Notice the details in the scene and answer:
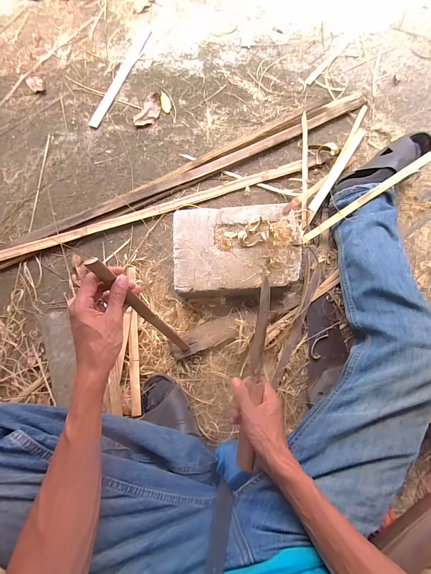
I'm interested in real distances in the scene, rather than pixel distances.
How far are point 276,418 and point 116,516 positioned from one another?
0.247 m

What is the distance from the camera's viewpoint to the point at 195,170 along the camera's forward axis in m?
0.766

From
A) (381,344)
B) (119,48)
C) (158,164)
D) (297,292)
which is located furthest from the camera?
(119,48)

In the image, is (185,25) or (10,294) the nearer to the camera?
(10,294)

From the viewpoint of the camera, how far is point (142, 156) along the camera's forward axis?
793 millimetres

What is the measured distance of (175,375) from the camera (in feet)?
2.157

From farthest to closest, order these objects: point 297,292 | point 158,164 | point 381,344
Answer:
point 158,164, point 297,292, point 381,344

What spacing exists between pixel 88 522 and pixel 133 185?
718 millimetres

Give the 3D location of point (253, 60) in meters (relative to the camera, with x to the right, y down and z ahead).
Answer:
(0.117, -0.696, 0.868)

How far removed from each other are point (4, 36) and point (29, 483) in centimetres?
123.8

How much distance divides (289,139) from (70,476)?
2.856ft

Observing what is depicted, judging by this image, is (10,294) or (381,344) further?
(10,294)

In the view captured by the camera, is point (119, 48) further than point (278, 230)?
Yes

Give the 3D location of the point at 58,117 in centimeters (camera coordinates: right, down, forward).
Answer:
(-45.9, -49.6, 82.5)

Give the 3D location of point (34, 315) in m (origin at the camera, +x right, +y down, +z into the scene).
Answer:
(-0.446, 0.071, 0.696)

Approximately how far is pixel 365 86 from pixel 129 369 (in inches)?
40.28

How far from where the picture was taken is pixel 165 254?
727mm

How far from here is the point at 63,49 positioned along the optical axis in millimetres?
875

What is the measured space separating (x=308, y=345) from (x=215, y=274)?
278 millimetres

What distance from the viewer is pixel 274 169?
0.777 meters

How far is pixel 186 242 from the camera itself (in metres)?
0.643

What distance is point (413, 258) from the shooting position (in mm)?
716

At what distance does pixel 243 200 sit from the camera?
2.520 feet
